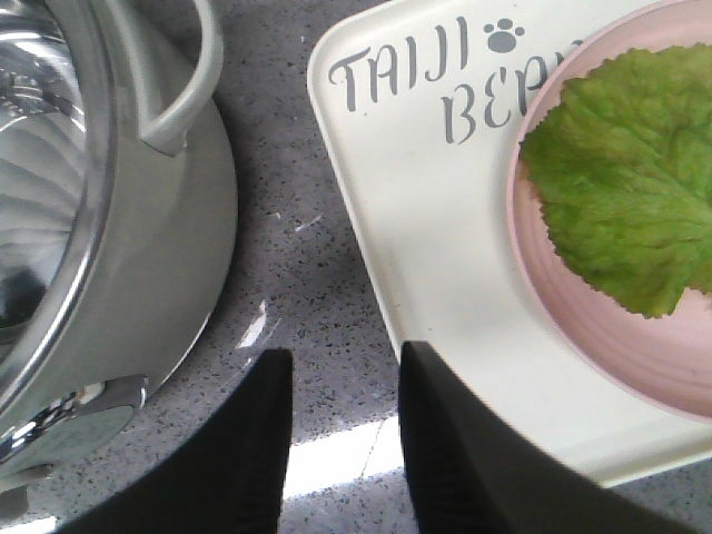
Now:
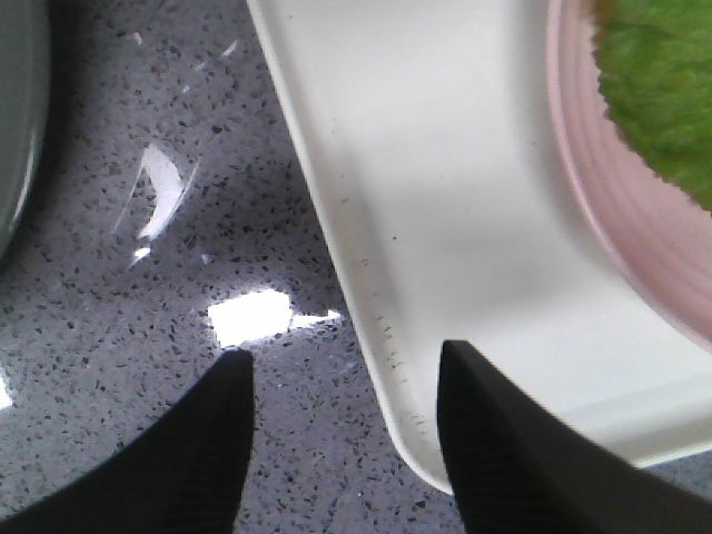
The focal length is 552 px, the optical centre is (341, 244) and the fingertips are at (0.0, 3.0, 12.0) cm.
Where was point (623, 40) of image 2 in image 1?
[556, 210]
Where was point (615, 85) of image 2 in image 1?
[558, 234]
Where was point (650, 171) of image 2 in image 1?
[587, 285]
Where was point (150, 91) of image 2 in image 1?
[283, 244]
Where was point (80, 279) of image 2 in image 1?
[232, 359]
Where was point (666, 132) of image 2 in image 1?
[594, 261]
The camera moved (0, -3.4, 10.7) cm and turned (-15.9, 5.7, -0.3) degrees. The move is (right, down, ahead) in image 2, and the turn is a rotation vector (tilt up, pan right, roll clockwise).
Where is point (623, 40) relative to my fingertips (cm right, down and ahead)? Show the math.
Match in image 1: (556, 210)
Lens distortion: small
With the camera's turn undone = (556, 210) rotated by (15.9, -5.7, 0.3) degrees = (505, 54)
Shift in x = 505 - 623 = -118 px
Pixels from centre = 505 - 341 = 164 px
Depth = (focal length * move right - pixels from centre * move ahead) / shift = (552 * 0 - 164 * 10.7) / (-118) = (0 - 1754.8) / (-118) = -1754.8 / (-118) = 14.9 cm
Right of the camera = (x - centre x) * depth / focal length = (623 - 341) * 14.9 / 552 = 7.6 cm
Down from the camera = (y - centre y) * depth / focal length = (40 - 244) * 14.9 / 552 = -5.5 cm
From the fingertips = (right, down, depth) - fingertips = (7.6, -5.5, 14.9) - (0.0, 3.0, 12.0) = (7.6, -8.5, 2.9) cm
Would the fingertips close on that exact spot? no
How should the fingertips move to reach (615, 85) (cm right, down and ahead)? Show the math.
Match in image 1: (558, 234)
Lens distortion: small
With the camera's turn undone = (558, 234) rotated by (15.9, -5.7, 0.3) degrees = (505, 80)
Shift in x = 505 - 615 = -110 px
Pixels from centre = 505 - 341 = 164 px
Depth = (focal length * move right - pixels from centre * move ahead) / shift = (552 * 0 - 164 * 10.7) / (-110) = (0 - 1754.8) / (-110) = -1754.8 / (-110) = 16.0 cm
Right of the camera = (x - centre x) * depth / focal length = (615 - 341) * 16.0 / 552 = 7.9 cm
Down from the camera = (y - centre y) * depth / focal length = (85 - 244) * 16.0 / 552 = -4.6 cm
From the fingertips = (right, down, depth) - fingertips = (7.9, -4.6, 16.0) - (0.0, 3.0, 12.0) = (7.9, -7.6, 4.0) cm
Would the fingertips close on that exact spot? no
